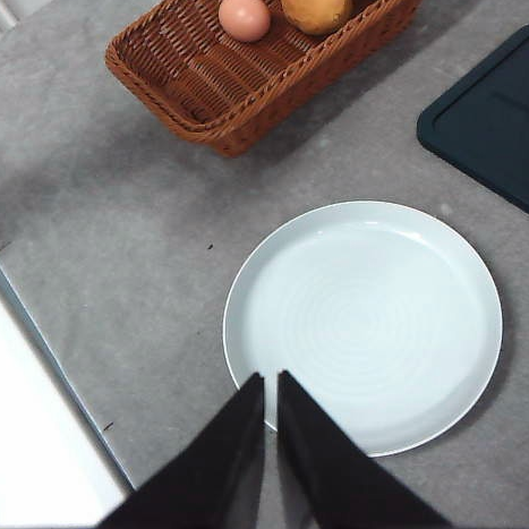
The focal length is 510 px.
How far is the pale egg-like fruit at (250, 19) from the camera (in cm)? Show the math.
Actual size ≈ 5.1 cm
Opposite edges: (219, 19), (271, 19)
Size in the image = 271 − 219 = 52 px
Depth = focal length × actual size ÷ size in the image = 510 × 5.1 ÷ 52 = 50.0 cm
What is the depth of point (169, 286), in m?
0.417
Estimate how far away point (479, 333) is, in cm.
32.8
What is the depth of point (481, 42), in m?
0.455
